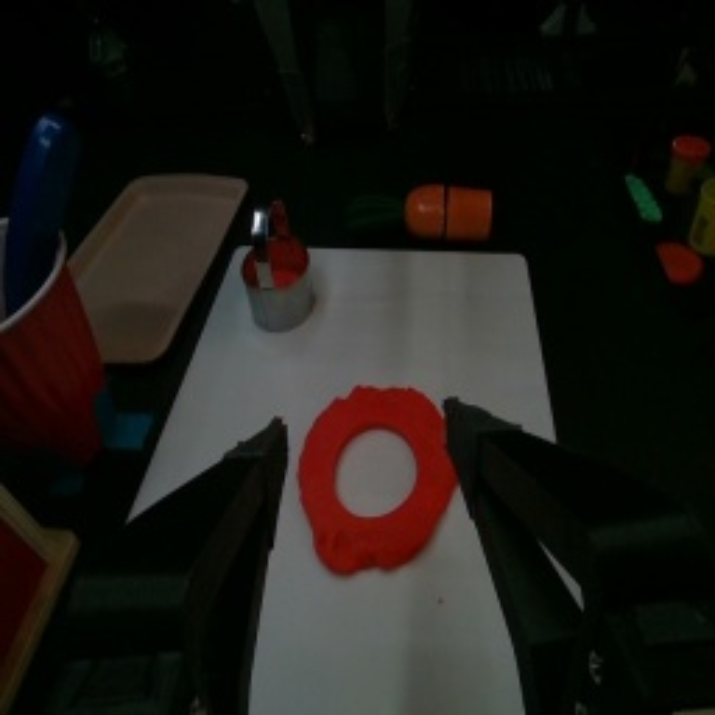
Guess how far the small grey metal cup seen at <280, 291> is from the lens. The estimated depth of the small grey metal cup seen at <280, 291> from the camera is 33.8 centimeters.
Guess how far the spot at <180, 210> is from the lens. The estimated depth of the spot at <180, 210> from the camera is 47.5 centimeters.
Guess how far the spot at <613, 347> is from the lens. The estimated depth of the spot at <613, 347> from the camera is 32.5 centimeters.
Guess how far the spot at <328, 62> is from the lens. The estimated depth of the spot at <328, 62> from the camera is 52.3 centimeters.
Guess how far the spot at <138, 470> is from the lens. The estimated depth of the spot at <138, 470> from the camera is 30.0 centimeters.
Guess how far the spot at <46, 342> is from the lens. The estimated depth of the spot at <46, 342> from the camera is 24.9 centimeters.
